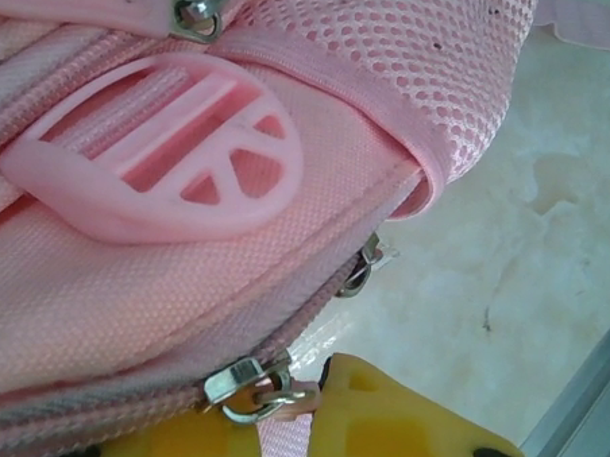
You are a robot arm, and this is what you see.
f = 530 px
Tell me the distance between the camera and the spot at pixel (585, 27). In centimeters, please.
28.0
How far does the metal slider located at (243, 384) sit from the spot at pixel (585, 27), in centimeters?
29.2
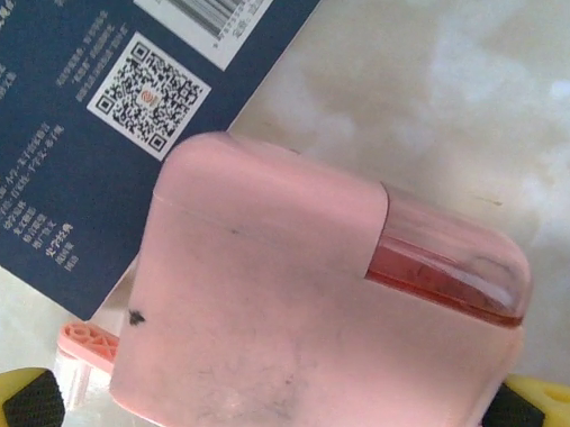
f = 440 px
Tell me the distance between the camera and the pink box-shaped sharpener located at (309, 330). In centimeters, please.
8.4
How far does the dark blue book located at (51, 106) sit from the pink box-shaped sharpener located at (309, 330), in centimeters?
9.3
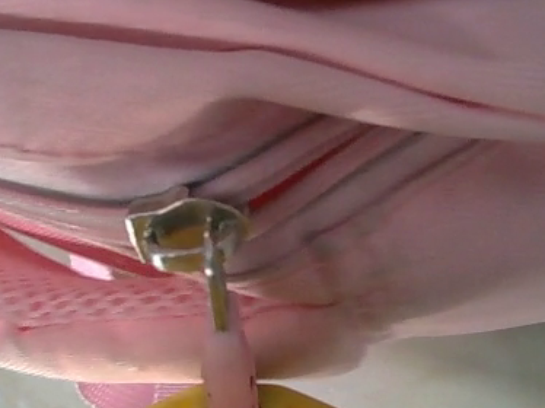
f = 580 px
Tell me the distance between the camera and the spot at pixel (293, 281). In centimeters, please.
9.2
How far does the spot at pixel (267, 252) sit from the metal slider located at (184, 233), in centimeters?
1.6
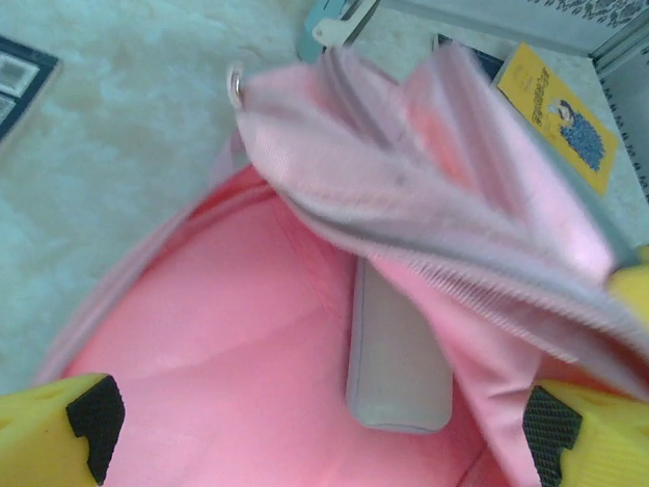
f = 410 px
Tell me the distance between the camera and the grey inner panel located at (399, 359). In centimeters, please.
28.6
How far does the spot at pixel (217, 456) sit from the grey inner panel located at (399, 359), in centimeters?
14.5
